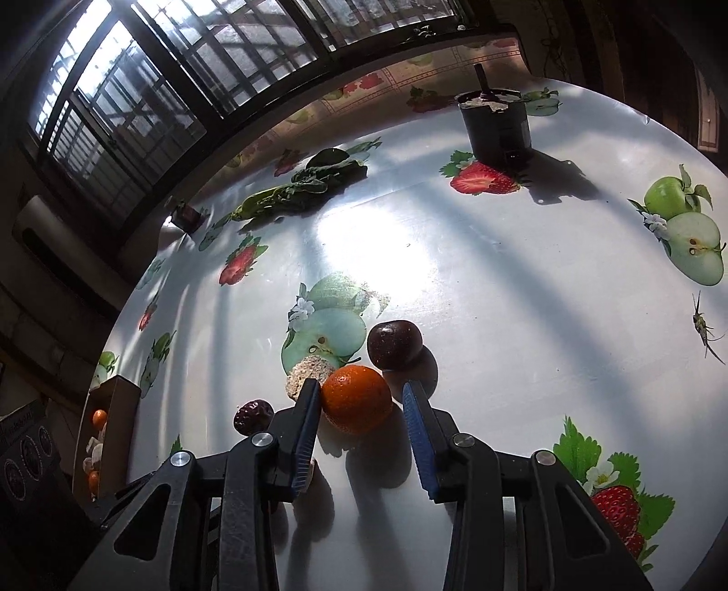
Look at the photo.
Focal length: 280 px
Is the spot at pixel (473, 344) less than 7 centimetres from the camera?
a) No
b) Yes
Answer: a
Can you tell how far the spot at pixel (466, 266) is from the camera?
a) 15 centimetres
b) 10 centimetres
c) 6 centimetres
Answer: a
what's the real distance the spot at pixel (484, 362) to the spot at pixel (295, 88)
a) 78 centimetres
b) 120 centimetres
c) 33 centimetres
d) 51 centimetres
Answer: b
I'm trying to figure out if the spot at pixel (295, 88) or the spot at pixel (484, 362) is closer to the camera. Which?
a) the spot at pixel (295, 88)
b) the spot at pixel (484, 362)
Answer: b
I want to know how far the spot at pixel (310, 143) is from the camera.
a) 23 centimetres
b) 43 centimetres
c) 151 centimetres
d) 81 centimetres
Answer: b
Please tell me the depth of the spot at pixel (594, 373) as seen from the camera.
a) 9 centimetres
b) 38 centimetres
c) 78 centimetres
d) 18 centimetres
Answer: a
